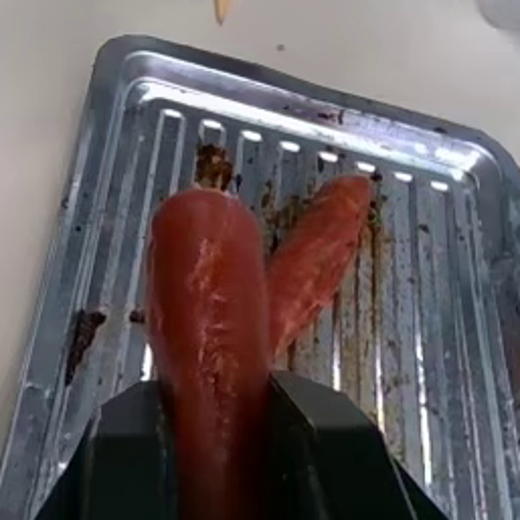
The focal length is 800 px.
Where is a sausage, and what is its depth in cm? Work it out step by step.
Position in the image: (314, 255)
Endpoints: (282, 241), (341, 280)
Apparent size = sqrt((341 - 282)^2 + (280 - 241)^2) = 71 px
Actual size: about 1.8 cm
Depth = focal length * actual size / apparent size = 800 * 1.8 / 71 = 20.3 cm
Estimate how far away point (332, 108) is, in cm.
23.7
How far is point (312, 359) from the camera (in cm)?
20.0
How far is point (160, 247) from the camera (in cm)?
9.7
